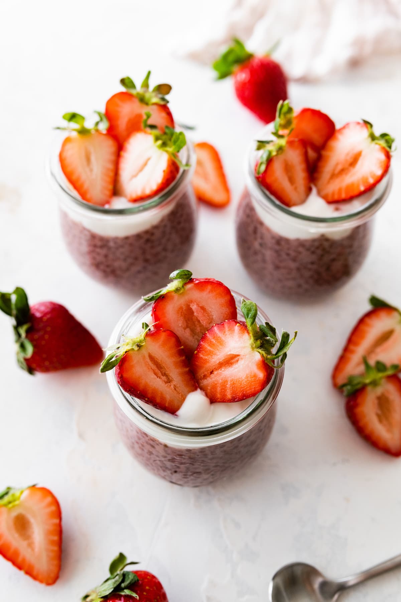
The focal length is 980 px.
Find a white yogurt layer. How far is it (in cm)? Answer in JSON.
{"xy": [193, 404], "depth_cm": 42.9}
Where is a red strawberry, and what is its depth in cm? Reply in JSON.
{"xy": [237, 357], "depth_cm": 42.3}
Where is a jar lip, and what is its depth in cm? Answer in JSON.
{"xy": [185, 430], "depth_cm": 42.2}
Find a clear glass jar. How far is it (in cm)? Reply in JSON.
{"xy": [191, 442], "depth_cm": 42.5}
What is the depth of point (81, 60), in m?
0.67
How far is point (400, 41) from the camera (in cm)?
65.4
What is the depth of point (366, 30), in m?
0.65
